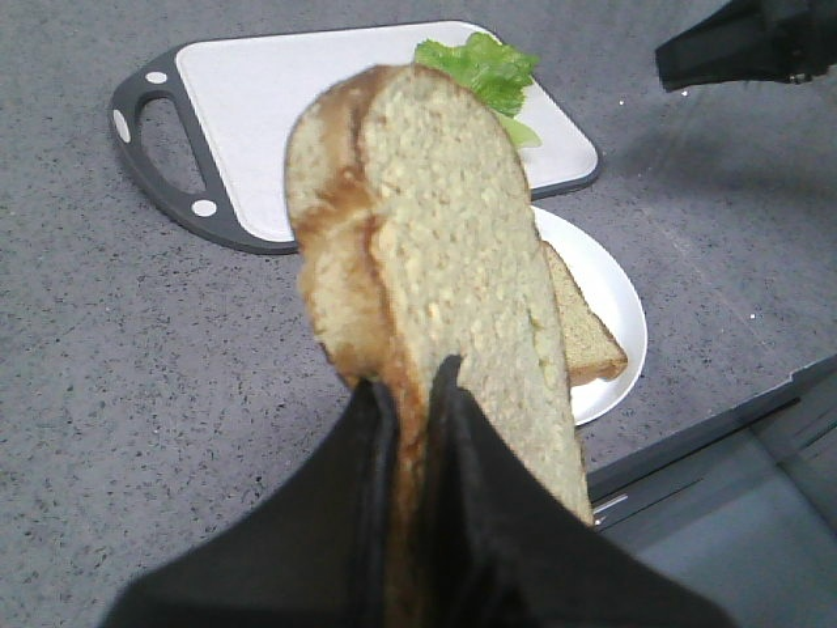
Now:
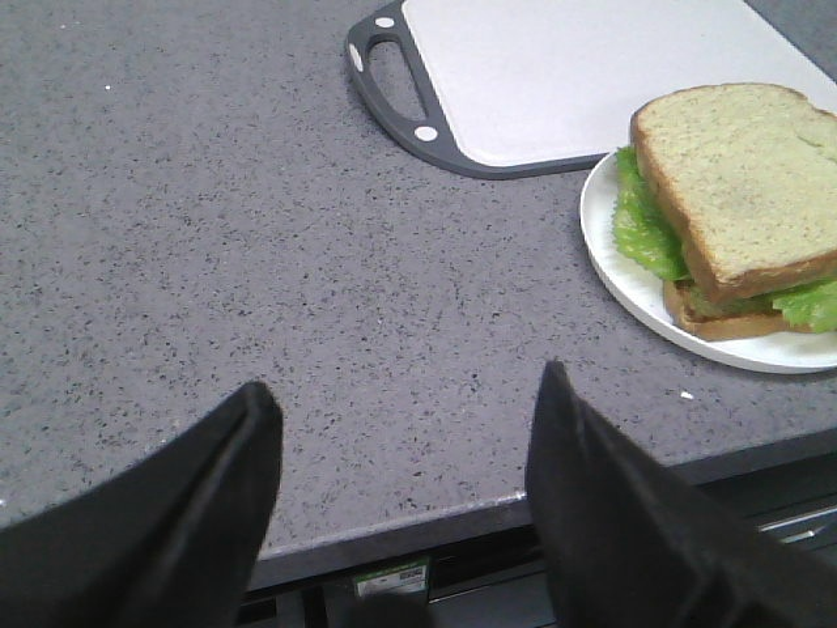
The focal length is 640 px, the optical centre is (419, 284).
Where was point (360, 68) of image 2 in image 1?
[126, 139]
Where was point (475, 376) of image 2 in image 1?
[259, 478]
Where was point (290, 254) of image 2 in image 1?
[52, 363]
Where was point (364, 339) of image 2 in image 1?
[139, 455]
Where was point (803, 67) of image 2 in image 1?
[561, 120]
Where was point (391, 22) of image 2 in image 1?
[164, 77]
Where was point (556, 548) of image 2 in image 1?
on the gripper
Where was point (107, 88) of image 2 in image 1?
out of view
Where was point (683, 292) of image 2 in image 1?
hidden
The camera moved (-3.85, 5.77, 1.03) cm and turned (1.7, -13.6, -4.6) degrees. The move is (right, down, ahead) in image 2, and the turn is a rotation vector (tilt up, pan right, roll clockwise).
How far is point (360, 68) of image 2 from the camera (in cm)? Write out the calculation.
Same point in image 1: (126, 139)
Lens distortion: small
Without the rotation = (126, 139) rotated by (-1.7, 13.6, 4.6) degrees = (306, 153)
Disparity in y = 153 - 68 = 85 px
Pixels from centre = 153 - 284 = -131 px
Depth = (focal length · move down - pixels from centre · move ahead) / disparity = (640 · 5.77 - (-131) · 1.03) / 85 = (3692.8 - (-134.93)) / 85 = 3827.73 / 85 = 45.0 cm
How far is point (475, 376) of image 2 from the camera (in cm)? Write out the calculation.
Same point in image 1: (259, 478)
Lens distortion: small
Without the rotation = (259, 478) rotated by (-1.7, 13.6, 4.6) degrees = (398, 485)
Disparity in y = 485 - 376 = 109 px
Pixels from centre = 485 - 284 = 201 px
Depth = (focal length · move down - pixels from centre · move ahead) / disparity = (640 · 5.77 - 201 · 1.03) / 109 = (3692.8 - 207.03) / 109 = 3485.77 / 109 = 32.0 cm
